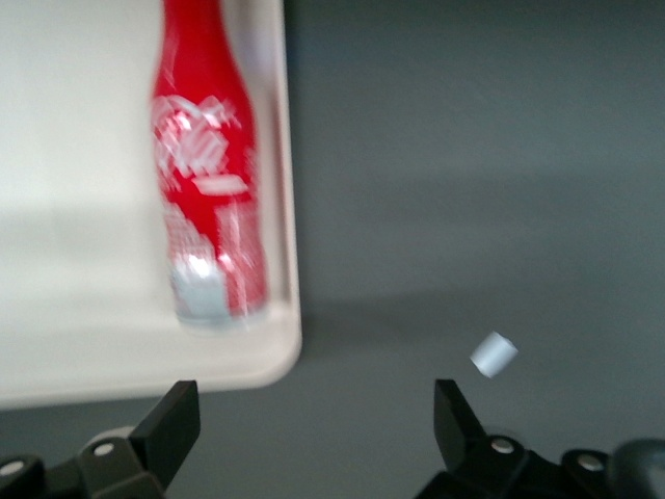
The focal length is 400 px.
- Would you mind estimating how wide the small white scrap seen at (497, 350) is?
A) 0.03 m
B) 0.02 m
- A
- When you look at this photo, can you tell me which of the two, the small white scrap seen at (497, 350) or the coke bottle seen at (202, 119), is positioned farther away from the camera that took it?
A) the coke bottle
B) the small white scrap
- B
